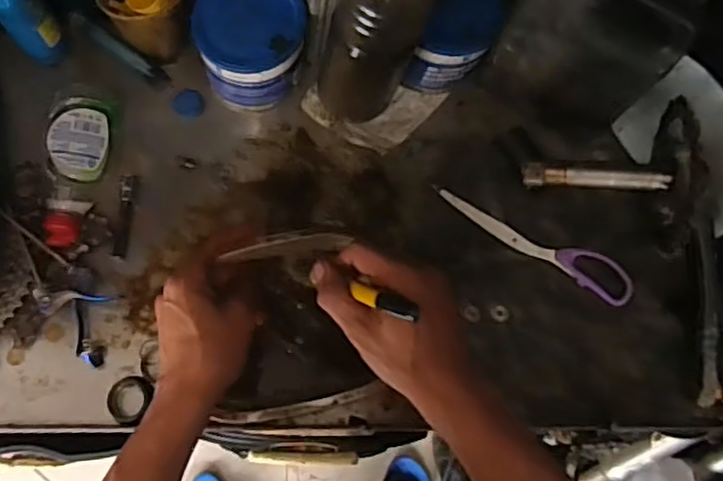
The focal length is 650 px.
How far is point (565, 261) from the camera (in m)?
0.61
